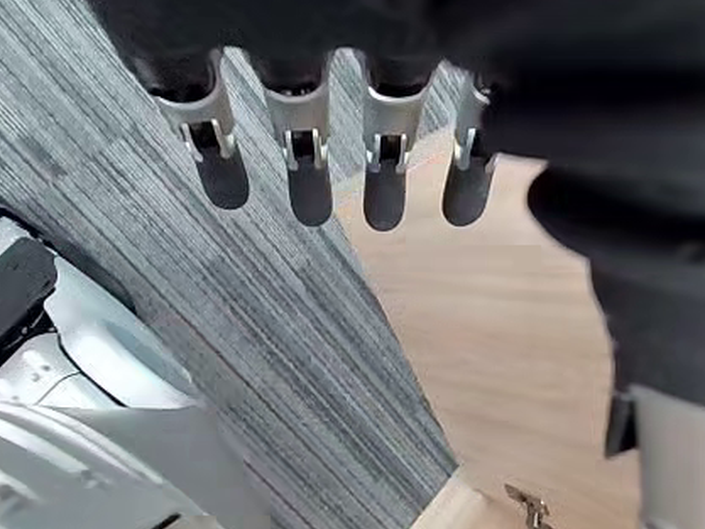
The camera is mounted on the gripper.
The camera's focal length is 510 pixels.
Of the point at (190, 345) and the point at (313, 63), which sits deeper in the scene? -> point at (190, 345)
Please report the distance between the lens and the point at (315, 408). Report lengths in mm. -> 639
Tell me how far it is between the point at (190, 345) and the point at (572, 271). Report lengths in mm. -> 415
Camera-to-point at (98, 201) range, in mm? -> 551
